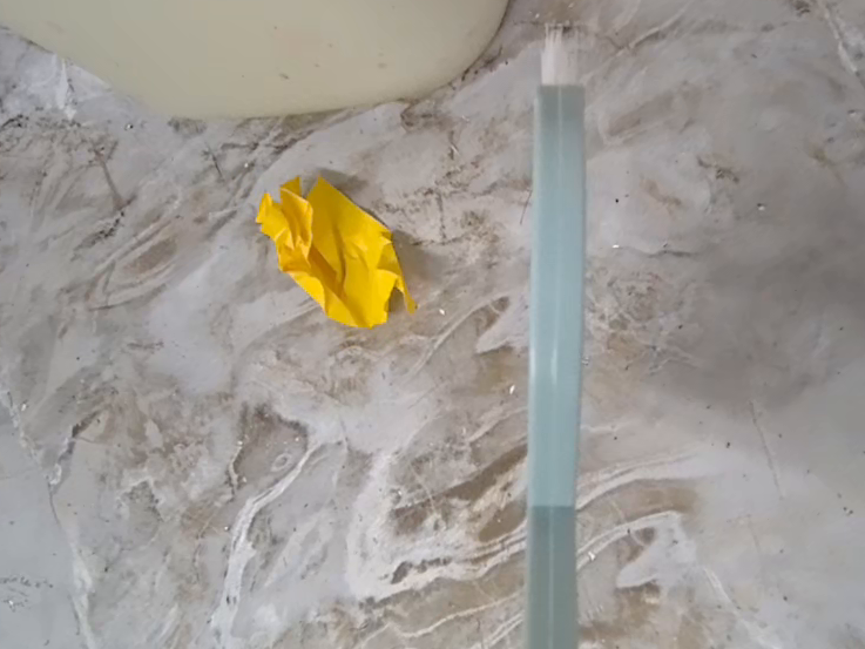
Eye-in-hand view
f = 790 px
### What width must the gripper clear to close on the yellow paper scrap in m?
0.038 m

### How far away from the viewer does the yellow paper scrap sit in m?
0.309 m

